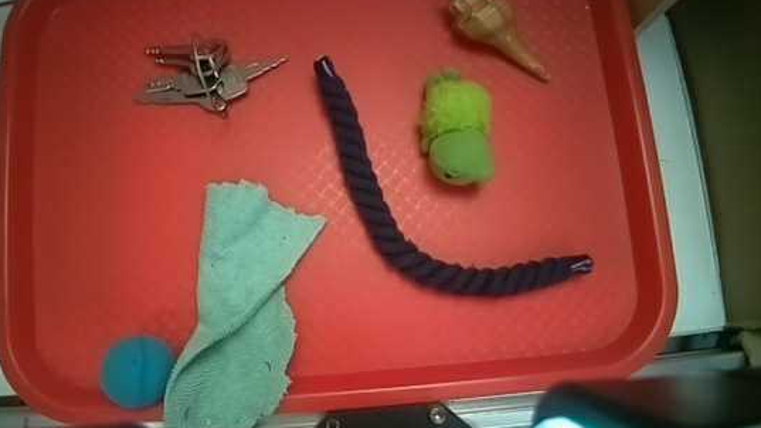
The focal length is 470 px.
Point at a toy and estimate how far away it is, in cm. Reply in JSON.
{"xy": [455, 124], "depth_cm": 25.9}
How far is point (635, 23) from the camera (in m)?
0.289
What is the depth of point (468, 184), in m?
0.288
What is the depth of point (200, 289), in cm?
27.6
